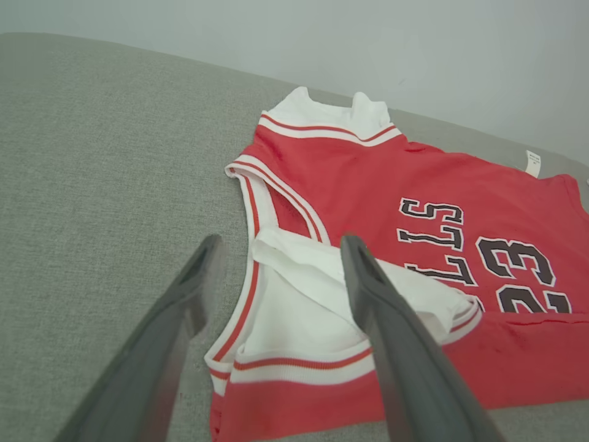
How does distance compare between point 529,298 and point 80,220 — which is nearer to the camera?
point 80,220

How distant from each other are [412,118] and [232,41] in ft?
1.062

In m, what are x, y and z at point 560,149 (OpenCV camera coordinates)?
(0.655, -0.176, 0.746)

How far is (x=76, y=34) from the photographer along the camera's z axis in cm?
45.3

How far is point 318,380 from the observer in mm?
142

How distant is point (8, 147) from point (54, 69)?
0.123 meters

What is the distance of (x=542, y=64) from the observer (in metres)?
0.584

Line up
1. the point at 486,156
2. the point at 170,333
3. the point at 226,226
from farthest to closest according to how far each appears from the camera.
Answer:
the point at 486,156 > the point at 226,226 > the point at 170,333

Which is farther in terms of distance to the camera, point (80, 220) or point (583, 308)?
point (583, 308)

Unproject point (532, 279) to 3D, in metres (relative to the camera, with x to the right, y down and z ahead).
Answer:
(0.194, 0.047, 0.252)

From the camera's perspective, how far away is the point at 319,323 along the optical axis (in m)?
0.157

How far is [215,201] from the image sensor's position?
8.05 inches

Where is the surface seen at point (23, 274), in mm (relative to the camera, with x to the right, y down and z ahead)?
(-142, 28, 145)

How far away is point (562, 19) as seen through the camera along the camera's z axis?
524mm

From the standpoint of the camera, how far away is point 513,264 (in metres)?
0.255

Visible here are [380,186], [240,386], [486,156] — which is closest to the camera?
[240,386]

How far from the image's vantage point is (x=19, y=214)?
0.531ft

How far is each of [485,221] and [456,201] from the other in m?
0.030

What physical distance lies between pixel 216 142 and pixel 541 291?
0.289 metres

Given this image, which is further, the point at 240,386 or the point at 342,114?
the point at 342,114

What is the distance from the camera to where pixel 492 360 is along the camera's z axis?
0.193 meters

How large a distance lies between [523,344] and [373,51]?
50.8 cm

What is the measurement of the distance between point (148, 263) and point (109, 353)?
1.93 inches
